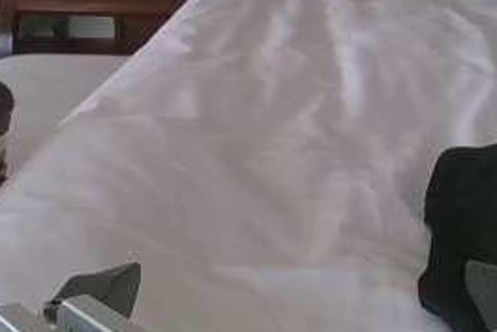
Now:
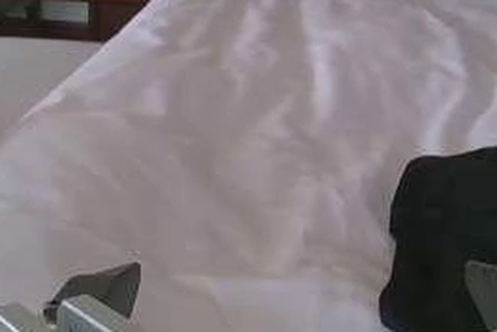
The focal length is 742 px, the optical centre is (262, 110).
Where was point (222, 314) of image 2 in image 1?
[263, 303]
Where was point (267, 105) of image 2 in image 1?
[297, 106]
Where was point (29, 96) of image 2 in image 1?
[60, 110]
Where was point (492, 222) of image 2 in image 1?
out of view
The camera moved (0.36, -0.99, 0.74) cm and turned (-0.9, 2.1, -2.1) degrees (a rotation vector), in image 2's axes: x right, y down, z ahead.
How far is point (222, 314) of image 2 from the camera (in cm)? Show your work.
In image 1: (263, 303)
Lens distortion: small
Without the rotation = (263, 303) rotated by (0.9, -2.1, 2.1) degrees = (229, 290)
Disparity in y = 290 - 314 = -24 px
Pixels from centre = 290 - 110 = 180 px
Depth = (focal length · move down - pixels from centre · move ahead) / disparity = (742 · (-0.99) - 180 · 0.74) / (-24) = (-734.58 - 133.2) / (-24) = -867.78 / (-24) = 36.2 cm
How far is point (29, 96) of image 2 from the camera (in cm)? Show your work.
In image 1: (60, 110)
Lens distortion: small
Without the rotation = (60, 110) rotated by (0.9, -2.1, 2.1) degrees = (31, 90)
Disparity in y = 90 - 96 = -6 px, too small to triangulate
Depth ≈ 125.0 cm
